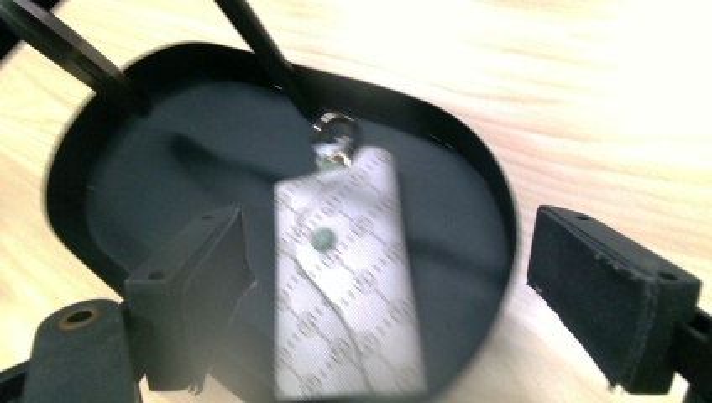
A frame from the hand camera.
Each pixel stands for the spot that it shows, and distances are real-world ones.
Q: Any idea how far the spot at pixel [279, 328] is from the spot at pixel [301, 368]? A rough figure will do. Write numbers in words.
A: two centimetres
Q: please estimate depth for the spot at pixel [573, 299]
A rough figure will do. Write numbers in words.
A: eight centimetres
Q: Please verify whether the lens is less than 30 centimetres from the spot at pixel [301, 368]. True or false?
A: true
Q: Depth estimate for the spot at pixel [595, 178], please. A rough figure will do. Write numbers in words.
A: seventeen centimetres
